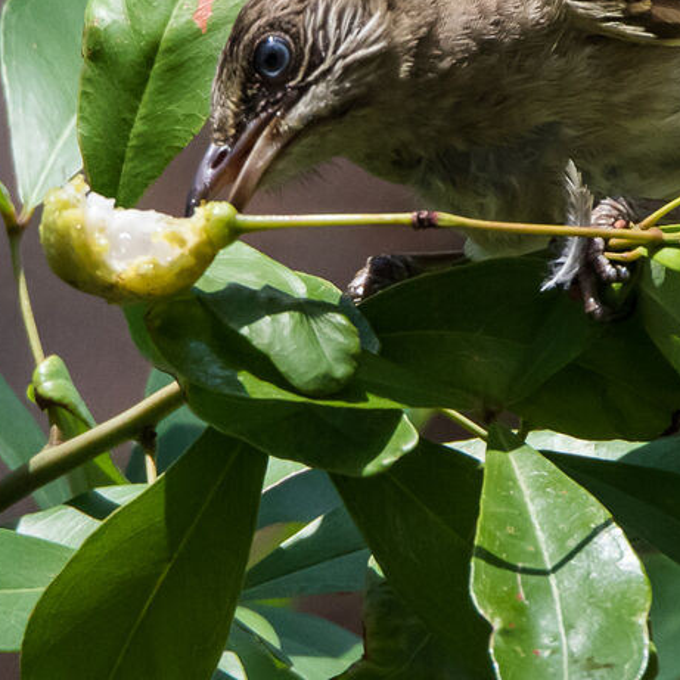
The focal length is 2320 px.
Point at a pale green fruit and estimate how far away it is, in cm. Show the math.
Position in the image: (129, 244)
Edge pixels: (42, 238), (235, 239)
Apparent size = sqrt((235 - 42)**2 + (239 - 238)**2) = 193 px
Real size ~ 3.0 cm
Depth = focal length * real size / apparent size = 2320 * 3.0 / 193 = 36.1 cm
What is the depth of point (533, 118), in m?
0.594
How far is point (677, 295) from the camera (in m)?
0.387
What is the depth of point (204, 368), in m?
0.371
